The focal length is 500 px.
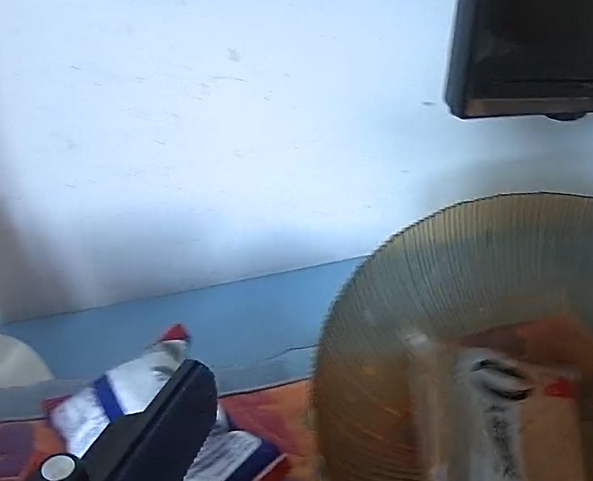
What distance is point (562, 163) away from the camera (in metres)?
0.343

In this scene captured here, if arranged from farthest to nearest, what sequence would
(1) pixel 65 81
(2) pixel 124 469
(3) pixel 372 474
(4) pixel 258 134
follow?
(4) pixel 258 134, (1) pixel 65 81, (3) pixel 372 474, (2) pixel 124 469

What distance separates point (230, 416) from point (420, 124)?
0.679ft

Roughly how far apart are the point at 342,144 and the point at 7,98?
20.1 centimetres

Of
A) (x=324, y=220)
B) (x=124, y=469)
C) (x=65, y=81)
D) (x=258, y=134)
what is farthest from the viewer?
(x=324, y=220)

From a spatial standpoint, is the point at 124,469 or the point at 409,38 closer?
the point at 124,469

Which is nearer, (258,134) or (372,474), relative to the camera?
(372,474)

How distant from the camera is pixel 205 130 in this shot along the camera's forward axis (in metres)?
0.272

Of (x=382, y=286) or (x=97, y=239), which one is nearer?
(x=382, y=286)

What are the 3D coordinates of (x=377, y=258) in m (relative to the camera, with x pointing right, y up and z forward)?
(0.040, -0.009, 0.241)

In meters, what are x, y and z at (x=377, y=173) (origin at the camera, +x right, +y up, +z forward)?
(0.052, 0.044, 0.315)

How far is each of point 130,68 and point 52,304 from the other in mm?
174

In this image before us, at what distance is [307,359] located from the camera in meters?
0.286

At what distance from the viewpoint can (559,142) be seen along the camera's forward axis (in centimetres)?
32.9

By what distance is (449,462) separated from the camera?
7.48 inches

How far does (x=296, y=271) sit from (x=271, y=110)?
0.125 meters

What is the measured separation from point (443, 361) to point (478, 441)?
0.050m

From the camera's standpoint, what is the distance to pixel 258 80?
0.858 ft

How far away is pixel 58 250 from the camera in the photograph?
0.295 m

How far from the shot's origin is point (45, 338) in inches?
12.09

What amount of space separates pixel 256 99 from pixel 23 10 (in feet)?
0.463

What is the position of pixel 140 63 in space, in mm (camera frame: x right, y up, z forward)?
(-85, 90, 240)

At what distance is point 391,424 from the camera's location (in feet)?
0.727
